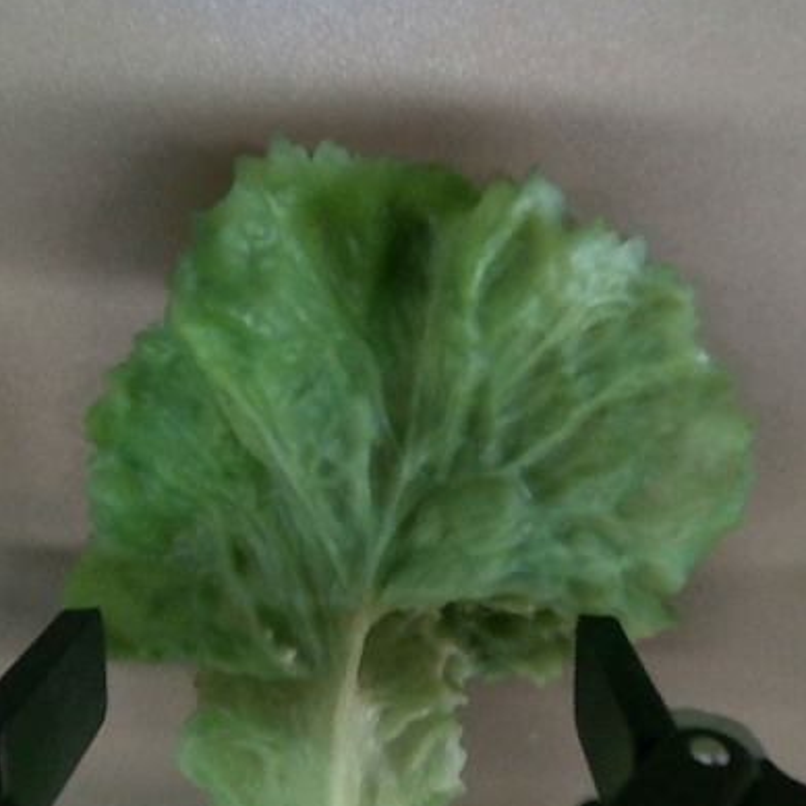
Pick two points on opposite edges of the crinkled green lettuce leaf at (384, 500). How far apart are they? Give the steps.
Physical size ≈ 13.4 cm
Endpoints: (203, 788), (566, 214)
Size in the image = sqrt((566 - 203)^2 + (788 - 214)^2) = 679 px
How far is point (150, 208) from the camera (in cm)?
14.3
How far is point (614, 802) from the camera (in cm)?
9.0
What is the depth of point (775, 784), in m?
0.103
